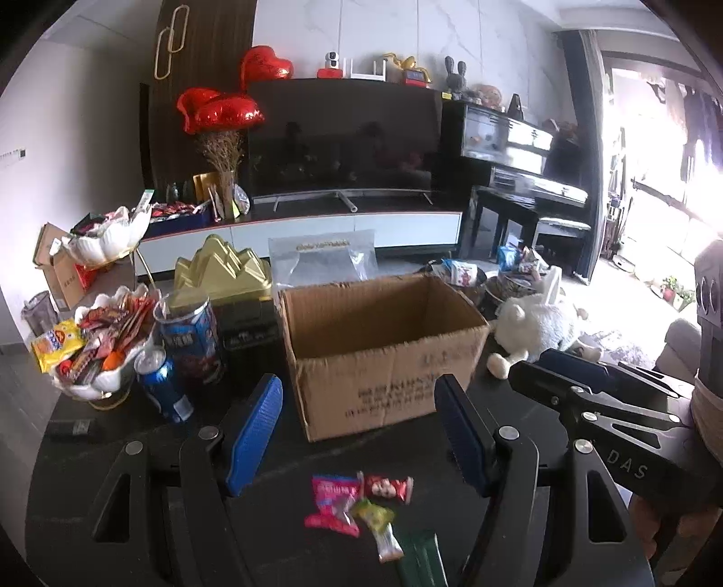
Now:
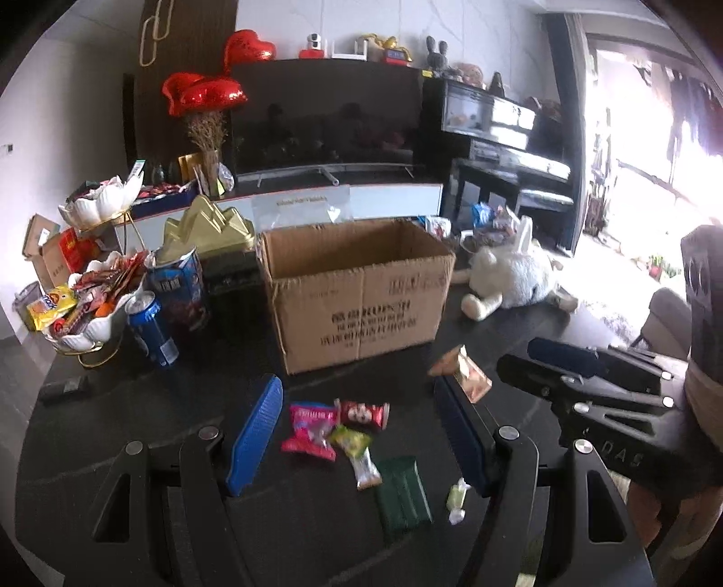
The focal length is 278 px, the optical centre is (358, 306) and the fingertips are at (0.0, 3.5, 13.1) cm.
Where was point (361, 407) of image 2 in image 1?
[385, 482]
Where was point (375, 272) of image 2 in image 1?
[406, 350]
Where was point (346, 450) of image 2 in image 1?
[369, 524]
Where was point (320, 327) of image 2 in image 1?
[345, 402]
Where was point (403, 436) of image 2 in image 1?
[425, 509]
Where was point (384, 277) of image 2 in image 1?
[415, 354]
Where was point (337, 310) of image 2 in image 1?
[365, 386]
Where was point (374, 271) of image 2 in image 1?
[405, 349]
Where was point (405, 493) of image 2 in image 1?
[425, 565]
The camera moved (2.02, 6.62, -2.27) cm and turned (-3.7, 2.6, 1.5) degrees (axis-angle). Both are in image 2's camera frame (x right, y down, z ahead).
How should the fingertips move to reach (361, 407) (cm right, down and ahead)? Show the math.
In image 1: (385, 482)
Lens distortion: too large to triangulate
Depth by eye ~ 31.0 cm
Right of the camera ~ 0.4 cm
Down from the camera ~ 11.7 cm
From the fingertips = (right, down, depth) - fingertips = (0.4, 11.7, 31.0) - (0.0, 3.5, 13.1) = (0.4, 8.2, 17.9) cm
Between the fingers? no
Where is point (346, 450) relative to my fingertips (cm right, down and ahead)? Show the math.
In image 1: (369, 524)
Lens distortion: too large to triangulate
Depth by eye ~ 27.3 cm
Right of the camera ~ -1.2 cm
Down from the camera ~ 15.6 cm
From the fingertips = (right, down, depth) - fingertips = (-1.2, 15.6, 27.3) - (0.0, 3.5, 13.1) = (-1.2, 12.1, 14.2) cm
Between the fingers? no
